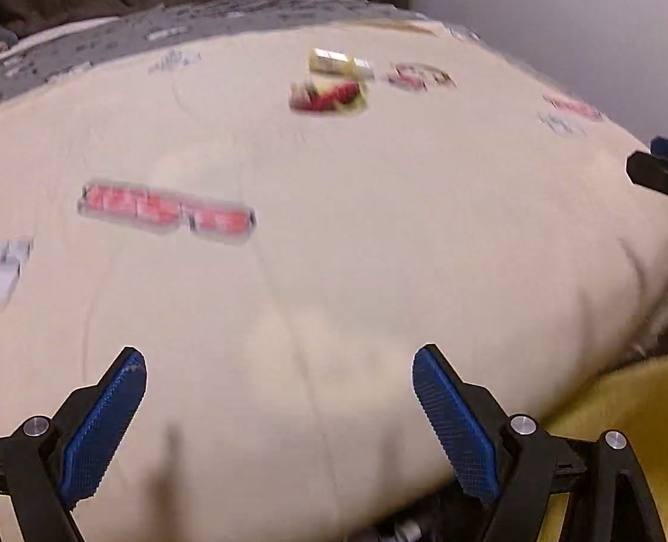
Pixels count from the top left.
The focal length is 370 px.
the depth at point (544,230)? Depth: 24.0 centimetres.
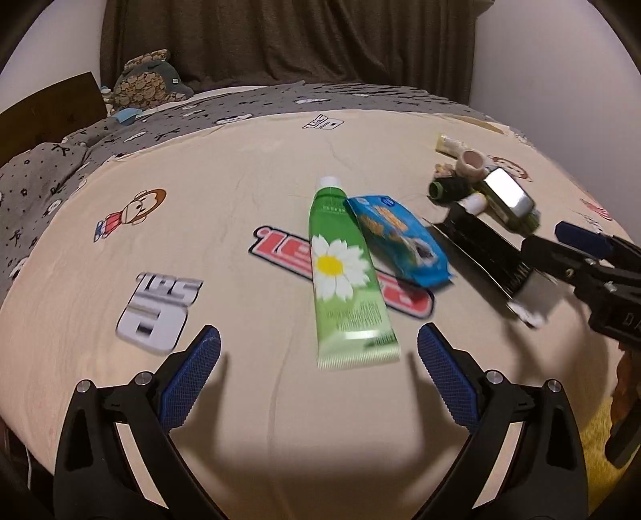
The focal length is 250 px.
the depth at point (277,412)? Depth: 10.4 centimetres.
